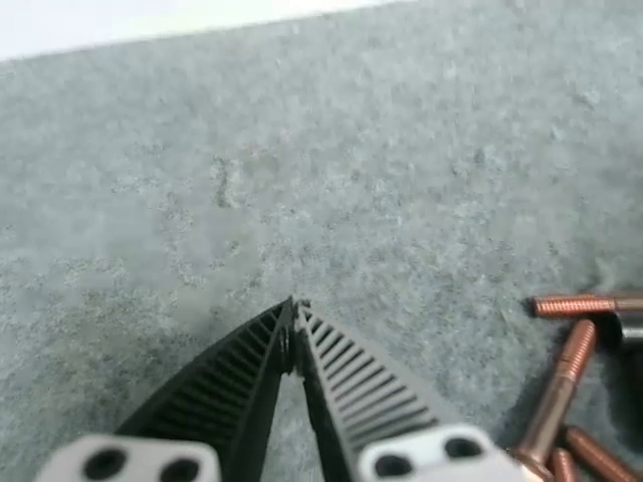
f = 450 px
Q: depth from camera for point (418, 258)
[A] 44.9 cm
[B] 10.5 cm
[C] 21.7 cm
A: C
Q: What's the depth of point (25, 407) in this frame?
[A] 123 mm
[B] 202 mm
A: B
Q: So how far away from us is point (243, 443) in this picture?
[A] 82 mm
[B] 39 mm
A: A
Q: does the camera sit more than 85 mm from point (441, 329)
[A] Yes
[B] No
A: A
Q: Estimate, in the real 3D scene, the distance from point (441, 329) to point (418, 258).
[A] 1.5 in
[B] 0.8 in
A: A
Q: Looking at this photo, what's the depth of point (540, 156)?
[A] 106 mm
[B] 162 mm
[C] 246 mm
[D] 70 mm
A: C
